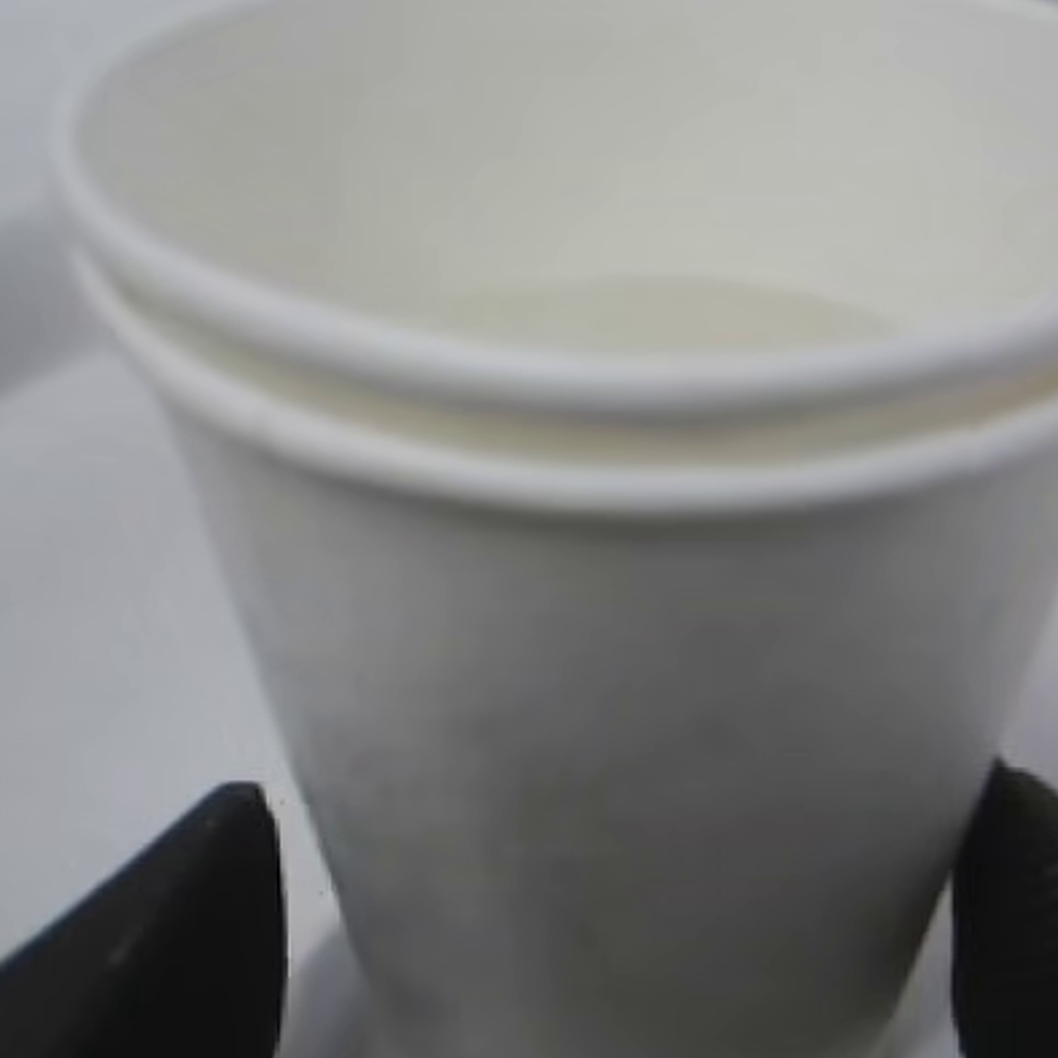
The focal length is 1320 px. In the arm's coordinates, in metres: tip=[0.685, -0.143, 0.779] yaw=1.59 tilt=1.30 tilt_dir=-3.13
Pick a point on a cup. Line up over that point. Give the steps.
Cup: pixel (795, 222)
Going straight down, the gripper lands at: (609, 1001)
Offset right in the picture ≈ 0.016 m
Offset up in the picture ≈ 0.042 m
Picture right, in the arm's axes = (cos(yaw), sin(yaw)) = (cos(1.59), sin(1.59)) = (-0.019, 1.000)
Picture up, in the arm's axes = (-sin(yaw), cos(yaw)) = (-1.000, -0.019)
Move = offset right × picture right + offset up × picture up = 0.016 × (-0.019, 1.000) + 0.042 × (-1.000, -0.019) = (-0.042, 0.015) m
Target = tip + move = (0.685, -0.143) + (-0.042, 0.015) = (0.643, -0.128) m
Length of the move = √((-0.042)² + 0.015²) = 0.045 m
Lined up before moving (within 0.02 m)? 0.045 ≥ 0.02, so no
